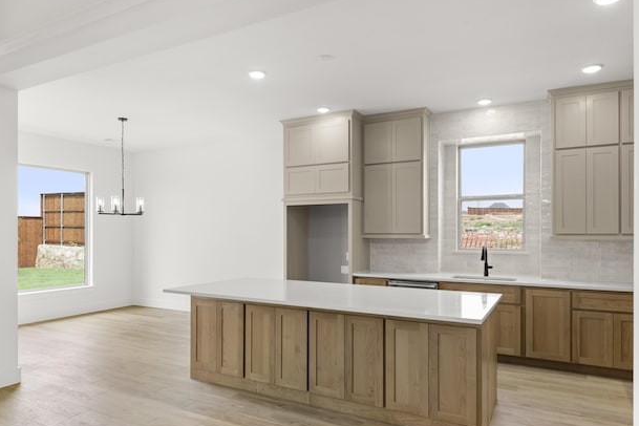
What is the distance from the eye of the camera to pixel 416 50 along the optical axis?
3432 mm

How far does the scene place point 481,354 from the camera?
2.64 metres

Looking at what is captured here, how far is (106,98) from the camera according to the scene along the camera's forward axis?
4.66 metres

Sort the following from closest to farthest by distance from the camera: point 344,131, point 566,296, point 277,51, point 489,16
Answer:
point 489,16 → point 277,51 → point 566,296 → point 344,131

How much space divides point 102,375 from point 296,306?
213cm

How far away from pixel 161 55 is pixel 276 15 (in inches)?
62.0

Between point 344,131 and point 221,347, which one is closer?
point 221,347

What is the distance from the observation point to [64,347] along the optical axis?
16.0 feet

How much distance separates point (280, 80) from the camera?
4105 mm

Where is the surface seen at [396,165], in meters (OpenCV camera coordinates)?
(0.93, -0.58, 5.22)

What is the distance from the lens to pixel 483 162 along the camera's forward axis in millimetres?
5313

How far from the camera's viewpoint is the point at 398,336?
2902 mm

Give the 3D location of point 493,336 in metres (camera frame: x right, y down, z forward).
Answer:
(1.26, 0.89, 3.11)

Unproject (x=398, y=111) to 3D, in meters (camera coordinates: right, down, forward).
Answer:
(0.95, -1.22, 5.18)

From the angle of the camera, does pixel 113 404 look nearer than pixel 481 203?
Yes

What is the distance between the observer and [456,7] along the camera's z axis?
2.76 meters

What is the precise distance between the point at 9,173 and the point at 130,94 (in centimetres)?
147

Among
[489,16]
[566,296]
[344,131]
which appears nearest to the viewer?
[489,16]

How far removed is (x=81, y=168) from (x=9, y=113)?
11.6 feet

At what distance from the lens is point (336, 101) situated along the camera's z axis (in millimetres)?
4802

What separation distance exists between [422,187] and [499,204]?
39.7 inches

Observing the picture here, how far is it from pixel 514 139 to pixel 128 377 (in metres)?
4.80

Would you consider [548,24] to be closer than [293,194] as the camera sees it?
Yes
